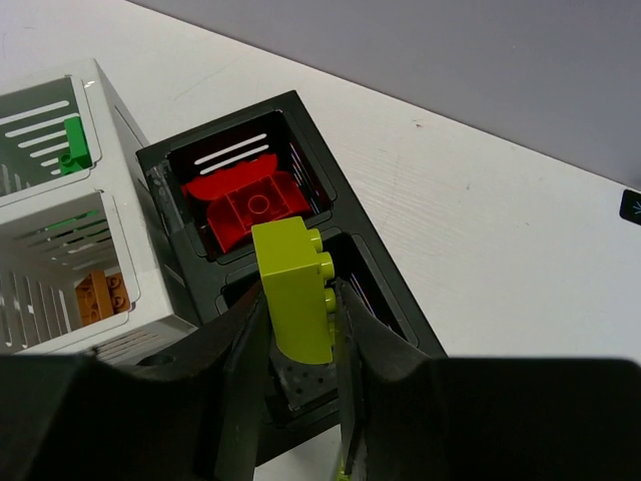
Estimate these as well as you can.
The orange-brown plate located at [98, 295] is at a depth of 28.2 cm.
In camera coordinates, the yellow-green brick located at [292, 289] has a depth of 12.9 cm.
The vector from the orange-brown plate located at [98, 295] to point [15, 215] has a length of 8.3 cm.
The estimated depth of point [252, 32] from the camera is 41.6 cm.
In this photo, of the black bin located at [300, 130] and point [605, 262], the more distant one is point [605, 262].
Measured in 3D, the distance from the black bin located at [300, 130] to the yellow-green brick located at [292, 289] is 13.9 cm.
